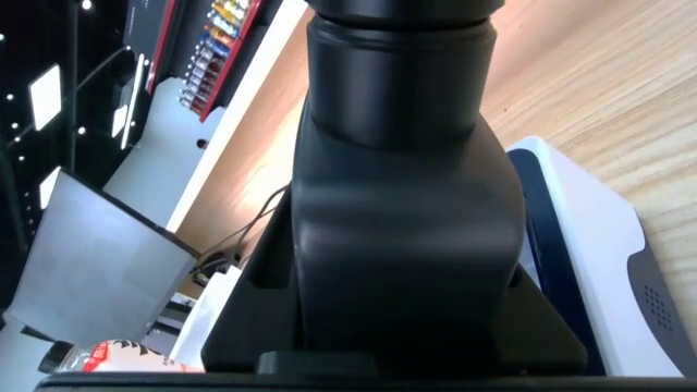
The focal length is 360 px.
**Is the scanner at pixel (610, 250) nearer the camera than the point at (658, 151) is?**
yes

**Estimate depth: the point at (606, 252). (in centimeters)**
around 11 centimeters

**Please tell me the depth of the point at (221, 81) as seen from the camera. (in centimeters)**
around 209 centimeters

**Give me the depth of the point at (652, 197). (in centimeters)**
around 15 centimeters

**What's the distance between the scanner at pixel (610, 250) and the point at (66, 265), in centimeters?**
around 83 centimeters

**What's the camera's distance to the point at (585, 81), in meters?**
around 0.21 meters

